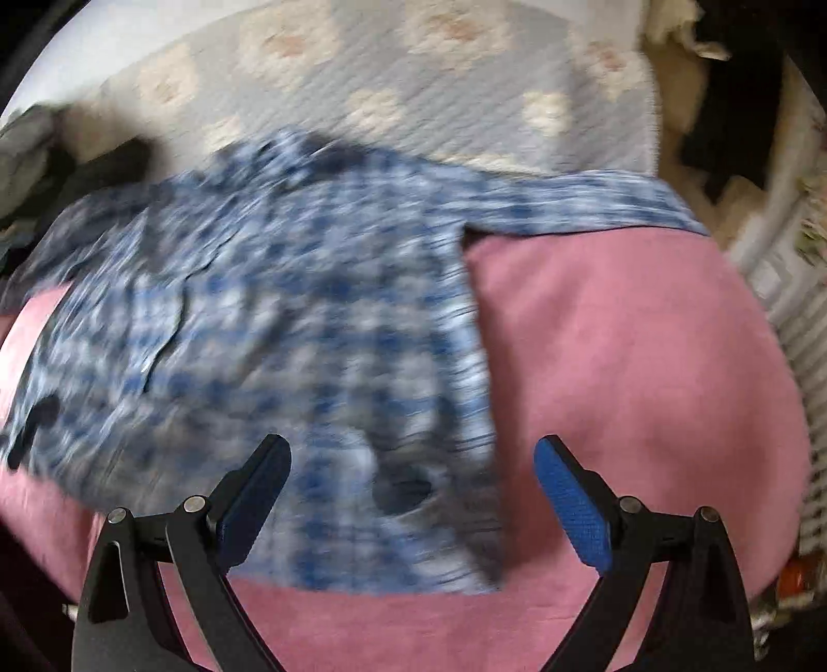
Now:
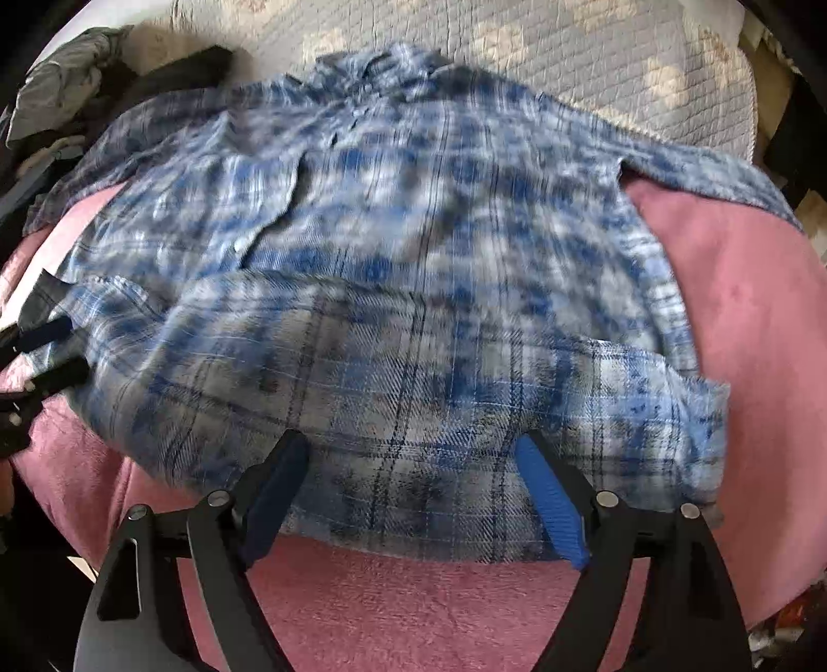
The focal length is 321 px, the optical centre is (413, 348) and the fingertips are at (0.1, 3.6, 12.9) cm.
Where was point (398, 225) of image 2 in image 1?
[238, 347]
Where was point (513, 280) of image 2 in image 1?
[308, 386]
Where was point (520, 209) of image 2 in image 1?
[339, 310]
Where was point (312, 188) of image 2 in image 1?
[192, 311]
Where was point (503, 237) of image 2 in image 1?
[313, 345]
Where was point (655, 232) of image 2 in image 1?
[481, 296]
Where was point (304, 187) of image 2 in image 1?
[187, 310]
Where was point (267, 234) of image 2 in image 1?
[161, 356]
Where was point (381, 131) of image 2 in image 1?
[250, 239]
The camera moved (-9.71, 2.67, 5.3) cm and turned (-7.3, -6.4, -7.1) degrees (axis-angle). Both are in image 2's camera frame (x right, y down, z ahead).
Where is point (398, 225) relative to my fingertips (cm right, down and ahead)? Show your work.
In image 1: (238, 347)
Lens distortion: too large to triangulate
Estimated depth: about 17.6 cm
Right of the camera: about -0.9 cm
Down from the camera: about -7.1 cm
Offset = (right, down, depth) - fingertips = (-0.9, -7.1, 17.6) - (0.1, 3.6, 12.9) = (-1.0, -10.7, 4.7) cm
Between the fingers? no
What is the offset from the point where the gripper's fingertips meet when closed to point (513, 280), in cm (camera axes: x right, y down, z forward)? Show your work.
In image 1: (308, 386)
Lens distortion: small
With the camera's turn undone = (308, 386) rotated by (7.3, 6.4, 7.1) degrees = (346, 334)
Disparity in x = 346 - 513 = -167 px
Pixels from centre = 346 - 413 = -67 px
Depth = (focal length * move right - pixels from centre * move ahead) / disparity = (321 * (-9.71) - (-67) * 5.3) / (-167) = (-3116.91 - (-355.1)) / (-167) = -2761.81 / (-167) = 16.5 cm
Right of the camera: about 5.4 cm
Down from the camera: about -3.7 cm
Offset = (right, down, depth) - fingertips = (5.4, -3.7, 16.5) - (0.1, 3.6, 12.9) = (5.3, -7.3, 3.6) cm
Between the fingers? no
